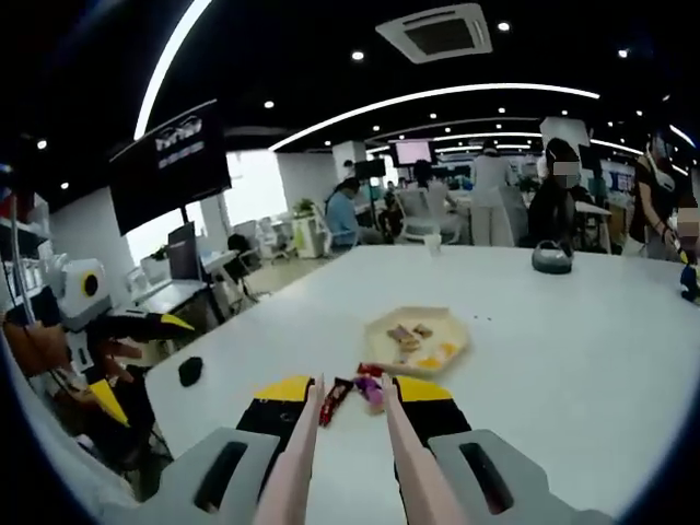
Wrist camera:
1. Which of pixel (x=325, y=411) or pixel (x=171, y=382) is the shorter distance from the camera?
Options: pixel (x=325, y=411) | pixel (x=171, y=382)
pixel (x=325, y=411)
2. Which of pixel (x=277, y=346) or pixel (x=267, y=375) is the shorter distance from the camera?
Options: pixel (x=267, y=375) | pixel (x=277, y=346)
pixel (x=267, y=375)
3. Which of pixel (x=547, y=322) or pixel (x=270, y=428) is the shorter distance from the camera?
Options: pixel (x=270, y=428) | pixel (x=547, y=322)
pixel (x=270, y=428)
